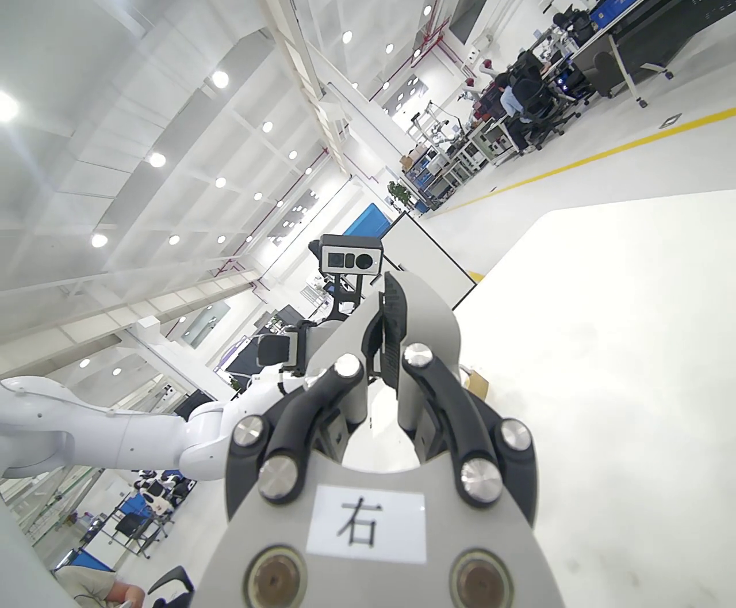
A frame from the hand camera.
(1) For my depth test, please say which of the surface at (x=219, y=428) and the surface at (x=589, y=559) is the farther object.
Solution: The surface at (x=219, y=428).
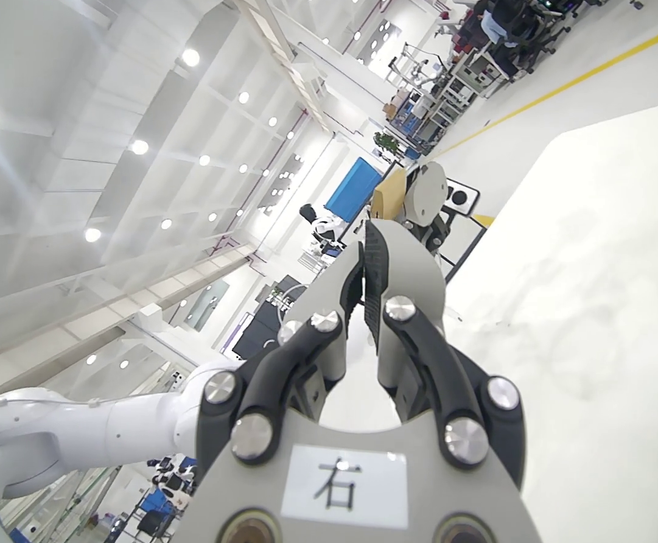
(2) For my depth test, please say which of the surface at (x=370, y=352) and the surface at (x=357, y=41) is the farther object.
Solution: The surface at (x=357, y=41).
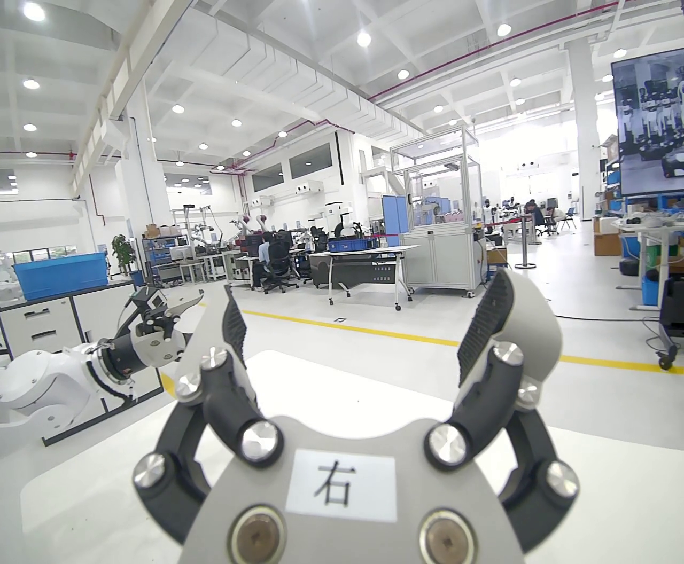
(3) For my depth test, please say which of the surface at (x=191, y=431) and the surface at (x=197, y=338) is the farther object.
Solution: The surface at (x=197, y=338).
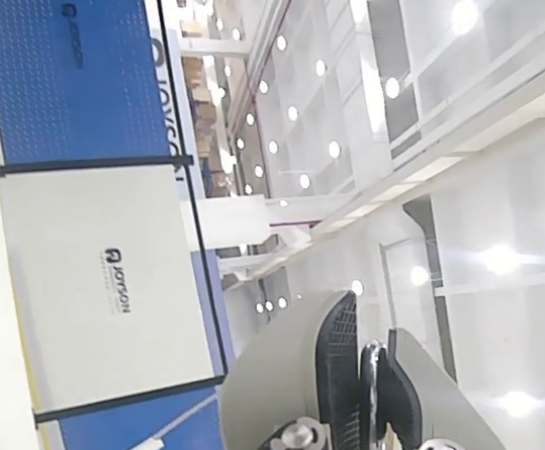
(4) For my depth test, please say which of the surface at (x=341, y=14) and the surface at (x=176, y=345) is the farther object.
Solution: The surface at (x=341, y=14).
